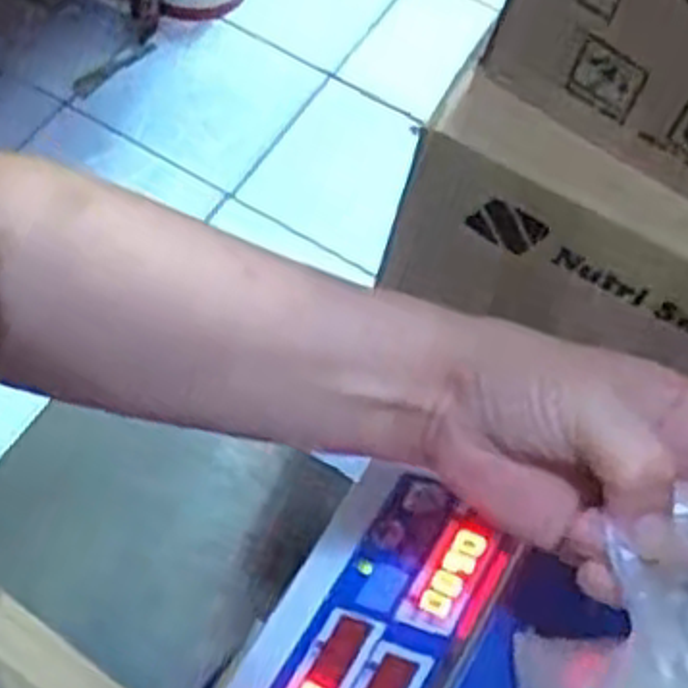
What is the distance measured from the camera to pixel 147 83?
1.227m

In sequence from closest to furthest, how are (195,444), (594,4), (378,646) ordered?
1. (378,646)
2. (594,4)
3. (195,444)

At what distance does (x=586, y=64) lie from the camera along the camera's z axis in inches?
28.06

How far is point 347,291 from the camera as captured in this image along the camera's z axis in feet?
1.374

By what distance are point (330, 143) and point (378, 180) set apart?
0.224 feet

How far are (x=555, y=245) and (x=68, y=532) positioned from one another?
0.480 meters

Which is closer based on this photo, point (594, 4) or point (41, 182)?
point (41, 182)

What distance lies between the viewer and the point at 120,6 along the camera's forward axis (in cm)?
121.8

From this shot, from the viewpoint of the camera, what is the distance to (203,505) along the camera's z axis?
39.24 inches

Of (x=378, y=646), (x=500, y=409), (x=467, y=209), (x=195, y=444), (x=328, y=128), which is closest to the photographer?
(x=500, y=409)

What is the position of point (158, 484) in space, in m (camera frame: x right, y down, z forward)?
(-0.160, 0.121, 0.998)

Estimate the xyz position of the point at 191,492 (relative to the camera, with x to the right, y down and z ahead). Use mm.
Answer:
(-131, 127, 998)

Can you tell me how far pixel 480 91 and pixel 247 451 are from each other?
1.242 feet

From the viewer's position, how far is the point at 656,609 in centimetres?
36.2

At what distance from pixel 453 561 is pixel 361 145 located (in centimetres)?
75.7

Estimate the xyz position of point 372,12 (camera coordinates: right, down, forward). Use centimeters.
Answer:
(3.3, -38.8, 137.1)

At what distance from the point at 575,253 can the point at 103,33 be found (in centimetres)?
68.3

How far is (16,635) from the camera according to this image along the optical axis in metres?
0.602

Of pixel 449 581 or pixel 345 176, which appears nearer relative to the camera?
pixel 449 581

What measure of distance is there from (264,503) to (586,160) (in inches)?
16.19

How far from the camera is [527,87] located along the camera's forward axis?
29.60 inches

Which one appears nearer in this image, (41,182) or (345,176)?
(41,182)

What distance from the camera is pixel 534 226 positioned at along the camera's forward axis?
753 mm
